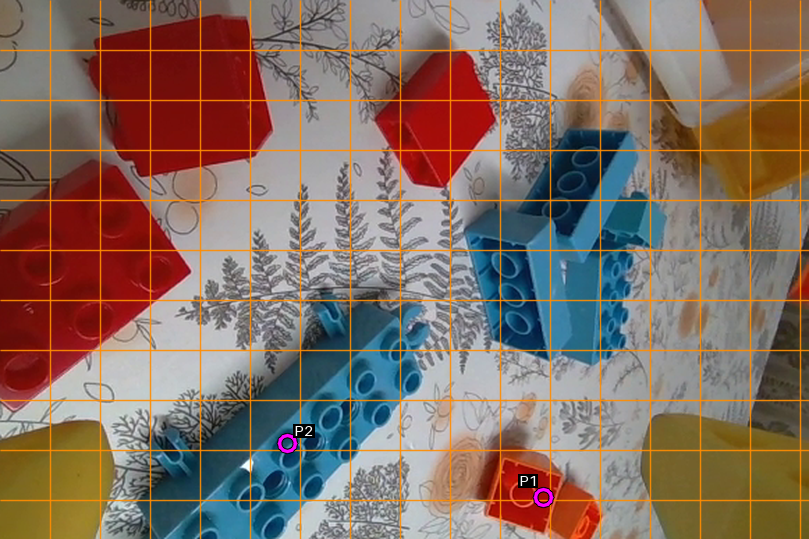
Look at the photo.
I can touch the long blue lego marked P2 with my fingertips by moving 0.026 m left, 0.051 m down and 0.048 m forward.
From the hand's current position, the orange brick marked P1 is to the right.
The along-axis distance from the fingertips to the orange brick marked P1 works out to 0.118 m.
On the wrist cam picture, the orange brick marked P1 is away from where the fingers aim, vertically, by 0.160 m down.
